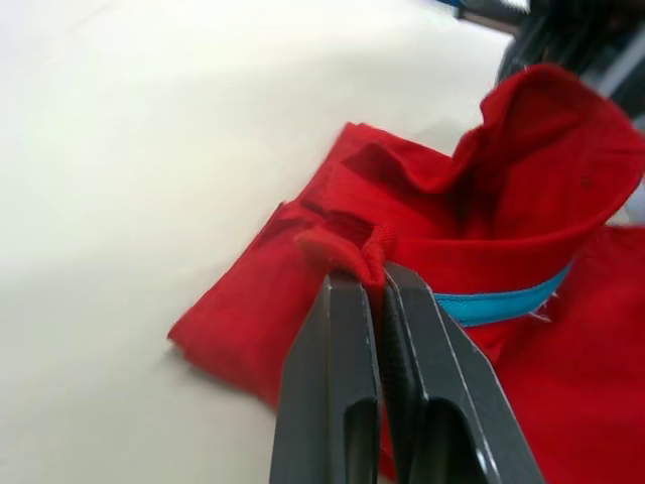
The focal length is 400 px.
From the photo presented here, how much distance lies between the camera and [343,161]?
0.625 feet

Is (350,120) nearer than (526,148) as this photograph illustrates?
No

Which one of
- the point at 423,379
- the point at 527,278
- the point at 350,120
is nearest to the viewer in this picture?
the point at 423,379

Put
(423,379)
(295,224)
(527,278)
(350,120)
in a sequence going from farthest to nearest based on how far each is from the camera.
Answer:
(350,120) → (295,224) → (527,278) → (423,379)

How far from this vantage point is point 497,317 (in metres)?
0.120

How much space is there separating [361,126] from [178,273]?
0.446 feet

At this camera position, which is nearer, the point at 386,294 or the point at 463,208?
the point at 386,294

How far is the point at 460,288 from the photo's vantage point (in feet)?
0.370

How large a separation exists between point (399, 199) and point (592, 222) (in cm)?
7.9

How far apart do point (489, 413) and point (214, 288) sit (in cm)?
10.8

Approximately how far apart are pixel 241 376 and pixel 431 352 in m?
0.074

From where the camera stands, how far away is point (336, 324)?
0.065 meters

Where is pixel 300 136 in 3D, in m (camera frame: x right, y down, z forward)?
(-0.012, -0.057, 0.216)

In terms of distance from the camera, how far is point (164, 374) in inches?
4.86

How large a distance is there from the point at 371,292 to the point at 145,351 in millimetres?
88

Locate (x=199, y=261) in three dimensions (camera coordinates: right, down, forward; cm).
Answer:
(-4.8, 0.8, 15.3)

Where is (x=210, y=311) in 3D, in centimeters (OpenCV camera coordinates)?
(-3.8, 2.3, 13.3)

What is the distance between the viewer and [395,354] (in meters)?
0.067

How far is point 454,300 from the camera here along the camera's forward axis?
111 millimetres

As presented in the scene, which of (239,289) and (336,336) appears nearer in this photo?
(336,336)

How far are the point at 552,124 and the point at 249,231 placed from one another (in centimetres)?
12.4

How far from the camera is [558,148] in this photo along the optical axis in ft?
0.468

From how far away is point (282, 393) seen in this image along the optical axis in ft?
0.201
